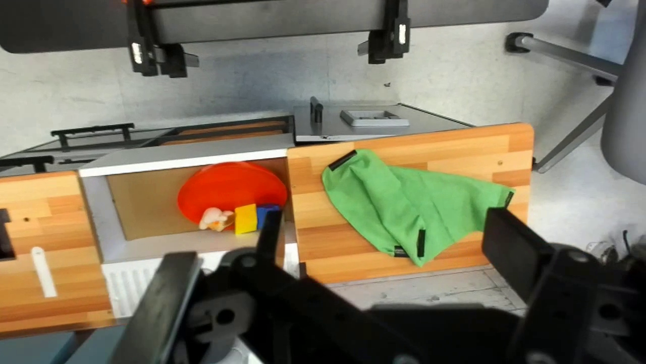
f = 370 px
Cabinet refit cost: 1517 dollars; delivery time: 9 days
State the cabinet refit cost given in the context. 1517 dollars
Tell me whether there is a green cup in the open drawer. No, there is no green cup in the open drawer.
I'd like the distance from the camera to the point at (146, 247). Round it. 0.66 m
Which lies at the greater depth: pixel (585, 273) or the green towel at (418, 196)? the green towel at (418, 196)
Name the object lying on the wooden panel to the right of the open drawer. A green cloth
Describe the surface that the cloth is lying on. The cloth is lying on a light wooden panel with a striped, butcher-block look.
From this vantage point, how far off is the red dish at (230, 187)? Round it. 0.65 m
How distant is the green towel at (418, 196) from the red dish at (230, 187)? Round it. 0.32 m
